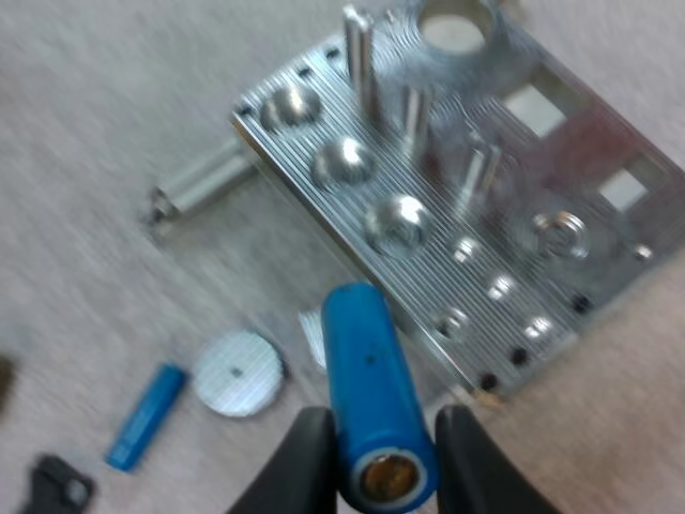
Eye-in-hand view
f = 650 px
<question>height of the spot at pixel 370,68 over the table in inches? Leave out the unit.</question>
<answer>2.5</answer>
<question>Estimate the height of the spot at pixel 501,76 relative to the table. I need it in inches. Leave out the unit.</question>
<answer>2.3</answer>
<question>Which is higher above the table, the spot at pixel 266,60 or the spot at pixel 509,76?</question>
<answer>spot at pixel 509,76</answer>
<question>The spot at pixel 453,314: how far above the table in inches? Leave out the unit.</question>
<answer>2.3</answer>
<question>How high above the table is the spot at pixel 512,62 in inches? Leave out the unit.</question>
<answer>2.3</answer>
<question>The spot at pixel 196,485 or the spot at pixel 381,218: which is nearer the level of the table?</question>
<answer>spot at pixel 196,485</answer>
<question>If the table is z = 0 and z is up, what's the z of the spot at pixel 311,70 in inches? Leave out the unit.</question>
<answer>2.2</answer>
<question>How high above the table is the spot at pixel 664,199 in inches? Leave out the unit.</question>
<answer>2.3</answer>
